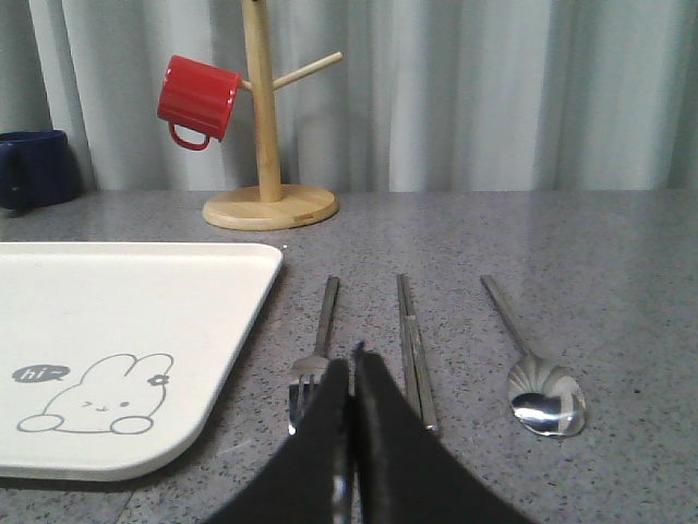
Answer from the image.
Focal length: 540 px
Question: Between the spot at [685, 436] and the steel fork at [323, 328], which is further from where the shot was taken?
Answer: the steel fork at [323, 328]

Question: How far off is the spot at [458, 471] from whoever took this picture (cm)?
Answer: 7.2 cm

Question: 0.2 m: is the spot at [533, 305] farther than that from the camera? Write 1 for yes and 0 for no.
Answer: 1

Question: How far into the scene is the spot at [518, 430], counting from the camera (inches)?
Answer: 10.1 in

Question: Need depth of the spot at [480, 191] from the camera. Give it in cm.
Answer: 66.3 cm

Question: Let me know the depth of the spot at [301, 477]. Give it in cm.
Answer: 7.1 cm

